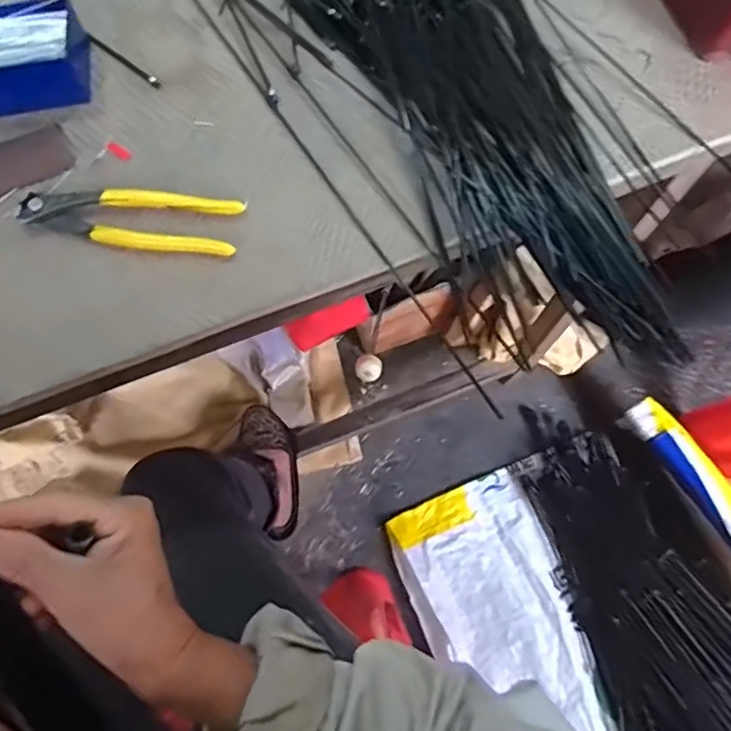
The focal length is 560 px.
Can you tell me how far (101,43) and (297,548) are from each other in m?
0.90

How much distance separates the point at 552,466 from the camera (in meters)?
1.13

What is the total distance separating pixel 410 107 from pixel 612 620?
948mm

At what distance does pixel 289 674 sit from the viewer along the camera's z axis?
12.35 inches

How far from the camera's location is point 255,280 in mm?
392

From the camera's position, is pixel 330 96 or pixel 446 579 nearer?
pixel 330 96

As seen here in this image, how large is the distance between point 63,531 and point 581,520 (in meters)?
1.05

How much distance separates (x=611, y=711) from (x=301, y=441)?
26.95 inches

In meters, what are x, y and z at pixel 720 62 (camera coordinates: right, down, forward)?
(0.299, -0.257, 0.473)

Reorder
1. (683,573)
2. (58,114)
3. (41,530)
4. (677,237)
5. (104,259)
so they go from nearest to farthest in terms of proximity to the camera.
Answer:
(41,530), (104,259), (58,114), (683,573), (677,237)

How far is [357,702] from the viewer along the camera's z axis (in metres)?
0.31

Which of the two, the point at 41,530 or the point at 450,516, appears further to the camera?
the point at 450,516

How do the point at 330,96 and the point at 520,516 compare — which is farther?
the point at 520,516

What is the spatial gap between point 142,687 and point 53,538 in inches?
3.28

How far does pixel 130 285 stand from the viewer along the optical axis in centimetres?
38.7

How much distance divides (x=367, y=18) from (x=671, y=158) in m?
0.27

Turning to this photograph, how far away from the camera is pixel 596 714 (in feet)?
3.36

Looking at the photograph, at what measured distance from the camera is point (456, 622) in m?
1.06

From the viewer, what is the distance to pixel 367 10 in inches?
17.70

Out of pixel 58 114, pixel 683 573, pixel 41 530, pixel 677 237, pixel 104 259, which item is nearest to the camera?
pixel 41 530

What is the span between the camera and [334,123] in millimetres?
436

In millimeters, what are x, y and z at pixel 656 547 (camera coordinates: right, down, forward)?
(522, 323, 1084)

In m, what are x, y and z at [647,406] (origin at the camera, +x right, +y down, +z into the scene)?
(0.503, 0.069, 1.052)
